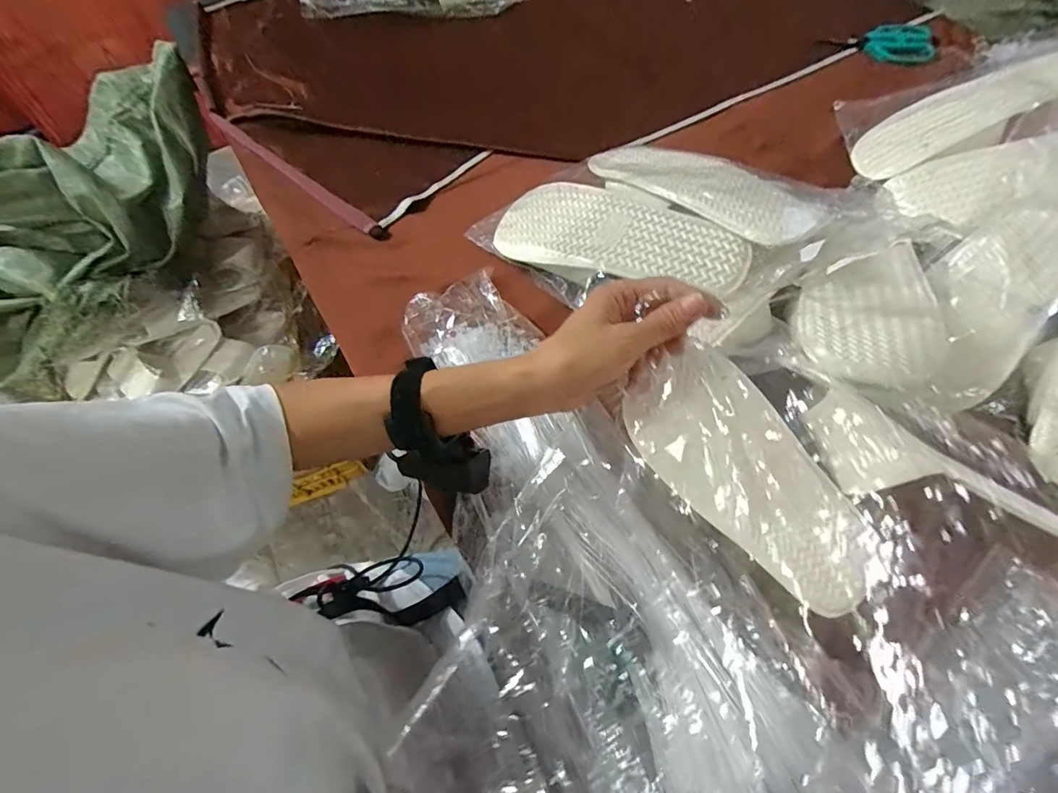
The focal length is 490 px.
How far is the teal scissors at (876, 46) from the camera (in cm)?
69.5
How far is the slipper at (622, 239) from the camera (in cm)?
49.5
